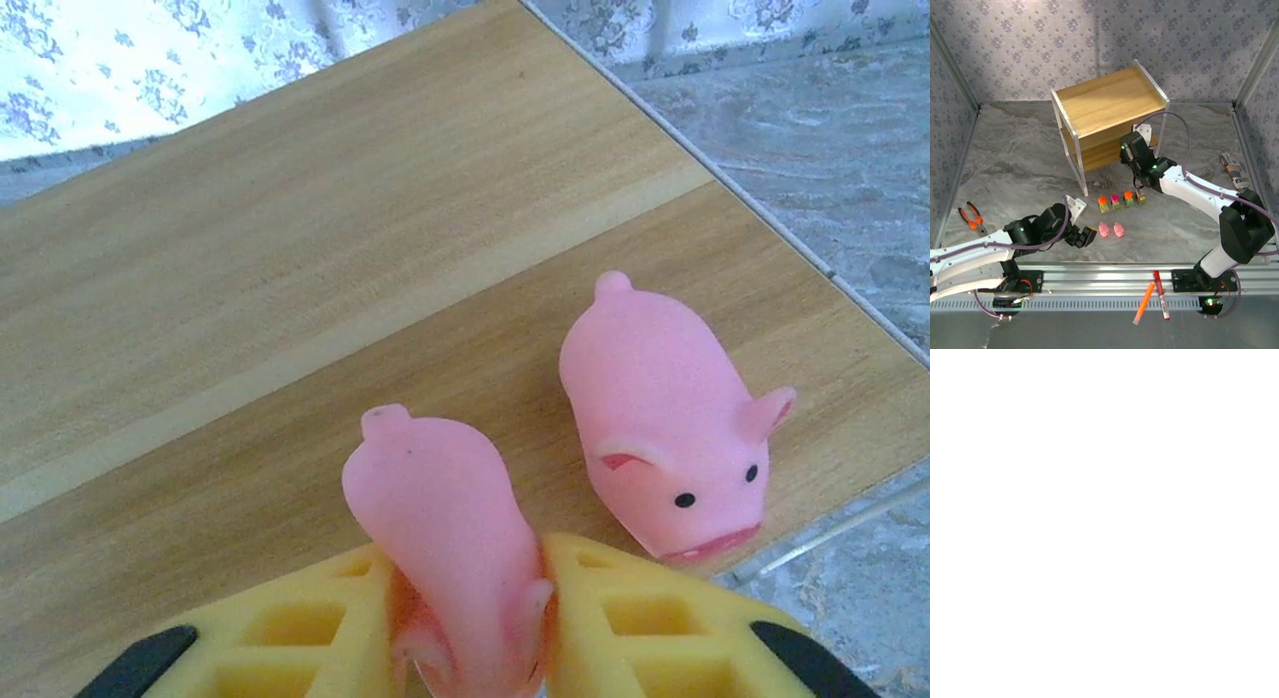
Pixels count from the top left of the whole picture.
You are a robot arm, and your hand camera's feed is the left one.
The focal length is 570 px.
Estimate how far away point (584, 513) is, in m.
0.107
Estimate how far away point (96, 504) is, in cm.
12.6
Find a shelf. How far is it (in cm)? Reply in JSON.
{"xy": [292, 278], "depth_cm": 15.1}
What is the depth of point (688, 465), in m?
0.085
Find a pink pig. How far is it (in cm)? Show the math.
Pixel: (437, 509)
Edge pixels: (400, 569), (529, 527)
Size in pixels = sqrt((529 - 400)^2 + (569 - 527)^2) = 136 px
Actual size: about 1.9 cm
Depth = focal length * actual size / size in pixels = 570 * 1.9 / 136 = 8.0 cm
